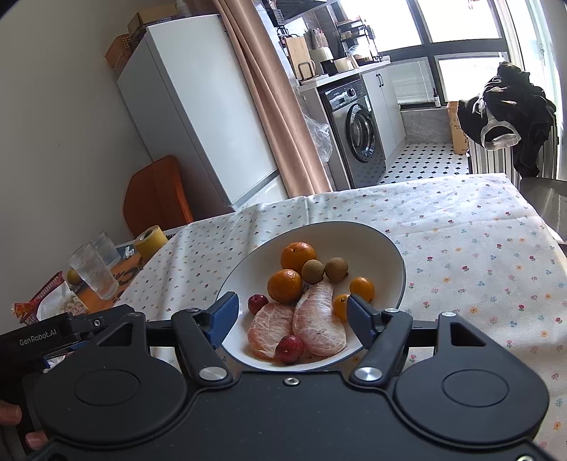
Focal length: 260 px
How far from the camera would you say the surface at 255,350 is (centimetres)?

21.8

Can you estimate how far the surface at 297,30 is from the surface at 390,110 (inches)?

47.9

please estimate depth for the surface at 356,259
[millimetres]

291

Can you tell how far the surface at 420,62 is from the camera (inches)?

75.0

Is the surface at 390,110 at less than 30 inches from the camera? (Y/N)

N

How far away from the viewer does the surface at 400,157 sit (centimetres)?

219.6

